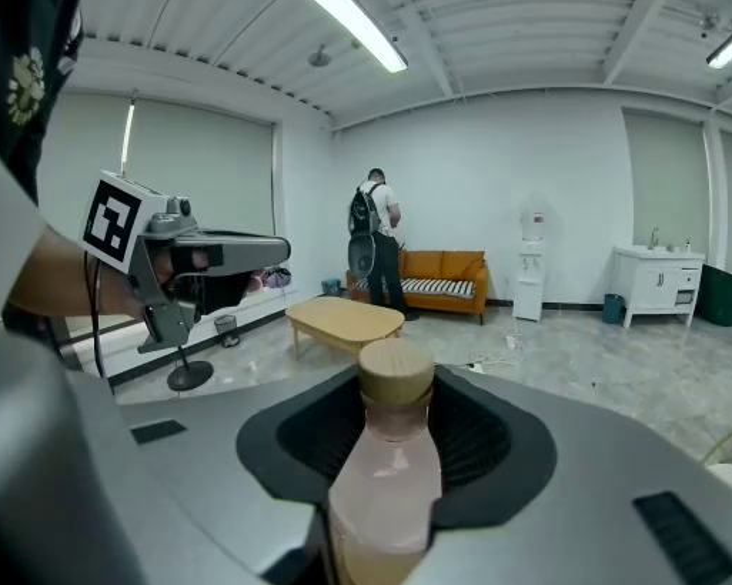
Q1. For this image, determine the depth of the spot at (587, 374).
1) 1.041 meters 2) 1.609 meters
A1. 1) 1.041 meters

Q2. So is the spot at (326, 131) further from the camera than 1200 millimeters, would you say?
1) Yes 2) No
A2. 1) Yes

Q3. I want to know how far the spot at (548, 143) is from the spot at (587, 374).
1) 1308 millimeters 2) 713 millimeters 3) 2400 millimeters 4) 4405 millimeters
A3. 3) 2400 millimeters

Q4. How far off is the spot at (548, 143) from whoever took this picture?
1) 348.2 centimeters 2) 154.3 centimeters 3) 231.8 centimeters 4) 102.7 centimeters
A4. 2) 154.3 centimeters

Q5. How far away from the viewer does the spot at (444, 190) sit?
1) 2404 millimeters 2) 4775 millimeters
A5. 1) 2404 millimeters

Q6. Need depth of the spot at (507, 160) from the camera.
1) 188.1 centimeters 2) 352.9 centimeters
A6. 1) 188.1 centimeters

